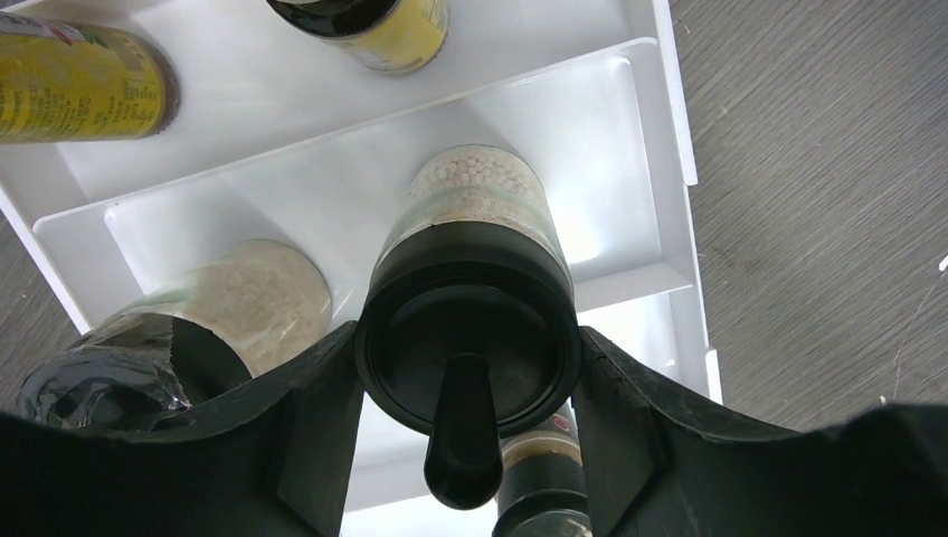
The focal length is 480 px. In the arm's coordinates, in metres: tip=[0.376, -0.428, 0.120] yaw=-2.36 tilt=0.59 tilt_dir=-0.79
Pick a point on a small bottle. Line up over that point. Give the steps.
Small bottle: at (87, 78)
Spot straight below the gripper: (465, 329)
Gap right in the picture ≈ -0.129 m
Gap up in the picture ≈ 0.076 m
Picture right, in the arm's axes = (cos(yaw), sin(yaw)) = (cos(-2.36), sin(-2.36)) = (-0.710, -0.704)
Picture up, in the arm's axes = (-sin(yaw), cos(yaw)) = (0.704, -0.710)
Move = gap right × picture right + gap up × picture up = -0.129 × (-0.710, -0.704) + 0.076 × (0.704, -0.710) = (0.145, 0.037) m
New position = tip + move = (0.376, -0.428) + (0.145, 0.037) = (0.521, -0.391) m
Length of the move = √(0.145² + 0.037²) = 0.150 m
Already lined up (within 0.02 m)? 0.150 ≥ 0.02, so no
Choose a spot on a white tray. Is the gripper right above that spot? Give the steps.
White tray: at (291, 151)
Spot straight below the gripper: (465, 329)
Gap right in the picture ≈ -0.081 m
Gap up in the picture ≈ 0.049 m
Picture right, in the arm's axes = (cos(yaw), sin(yaw)) = (cos(-2.36), sin(-2.36)) = (-0.710, -0.704)
Picture up, in the arm's axes = (-sin(yaw), cos(yaw)) = (0.704, -0.710)
Move = gap right × picture right + gap up × picture up = -0.081 × (-0.710, -0.704) + 0.049 × (0.704, -0.710) = (0.092, 0.022) m
New position = tip + move = (0.376, -0.428) + (0.092, 0.022) = (0.468, -0.406) m
Length of the move = √(0.092² + 0.022²) = 0.095 m
Lined up (within 0.02 m)? 0.095 ≥ 0.02, so no
